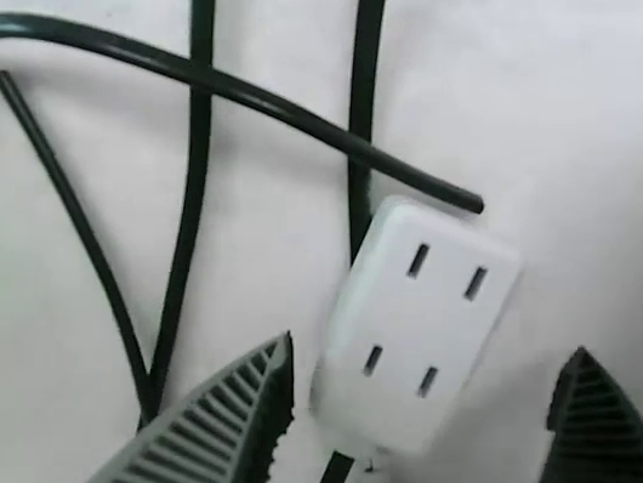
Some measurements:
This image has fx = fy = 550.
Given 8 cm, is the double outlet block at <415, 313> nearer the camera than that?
No.
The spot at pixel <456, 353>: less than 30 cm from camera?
Yes.
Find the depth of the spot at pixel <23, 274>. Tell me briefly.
13.2 cm or so.
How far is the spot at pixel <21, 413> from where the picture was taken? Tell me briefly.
14.5 cm.
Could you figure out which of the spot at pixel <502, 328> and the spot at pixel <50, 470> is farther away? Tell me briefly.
The spot at pixel <50, 470> is farther.
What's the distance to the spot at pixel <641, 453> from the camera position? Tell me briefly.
It's about 8.7 cm away.
